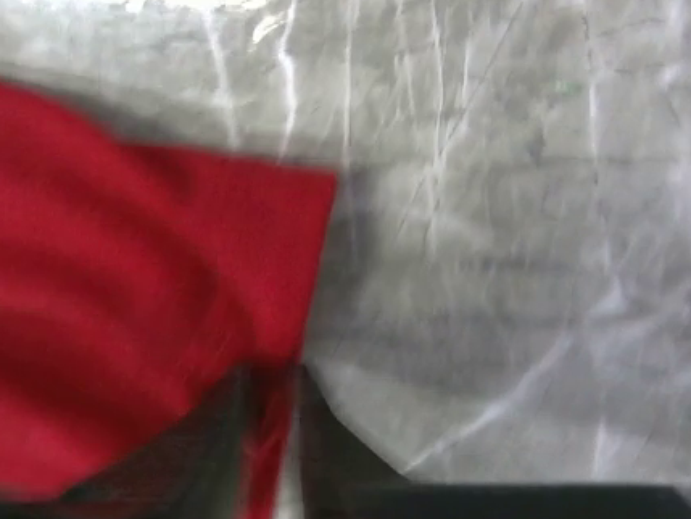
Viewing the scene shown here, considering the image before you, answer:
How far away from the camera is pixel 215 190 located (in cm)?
14.2

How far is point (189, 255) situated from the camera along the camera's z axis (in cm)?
14.7

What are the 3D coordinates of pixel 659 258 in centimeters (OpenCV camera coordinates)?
(6.4, 0.0, 13.4)

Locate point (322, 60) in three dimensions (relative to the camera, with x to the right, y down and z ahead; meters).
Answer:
(-0.005, -0.041, 0.133)

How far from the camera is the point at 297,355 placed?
15.2cm

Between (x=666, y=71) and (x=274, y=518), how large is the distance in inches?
5.77

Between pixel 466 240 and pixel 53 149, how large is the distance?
97 mm

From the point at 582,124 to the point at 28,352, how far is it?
145mm

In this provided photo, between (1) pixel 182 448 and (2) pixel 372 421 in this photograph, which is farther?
(2) pixel 372 421

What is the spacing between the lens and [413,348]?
0.502 feet

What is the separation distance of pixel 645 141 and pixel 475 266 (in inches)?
1.59

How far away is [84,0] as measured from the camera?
0.451 ft

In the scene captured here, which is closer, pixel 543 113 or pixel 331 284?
pixel 543 113

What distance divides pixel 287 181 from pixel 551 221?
2.22 inches

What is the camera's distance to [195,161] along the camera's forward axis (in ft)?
0.467

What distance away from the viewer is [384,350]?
6.09 inches

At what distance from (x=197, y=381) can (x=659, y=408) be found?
0.109 m

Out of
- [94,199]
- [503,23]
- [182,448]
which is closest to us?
[182,448]

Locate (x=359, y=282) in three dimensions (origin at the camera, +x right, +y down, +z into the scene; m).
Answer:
(0.003, 0.006, 0.149)

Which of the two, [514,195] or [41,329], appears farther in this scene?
[41,329]

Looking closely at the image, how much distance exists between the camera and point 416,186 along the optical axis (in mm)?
138

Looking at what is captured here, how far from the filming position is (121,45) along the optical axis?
0.140 m

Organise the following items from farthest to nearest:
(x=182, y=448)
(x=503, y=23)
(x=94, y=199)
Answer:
(x=94, y=199), (x=503, y=23), (x=182, y=448)
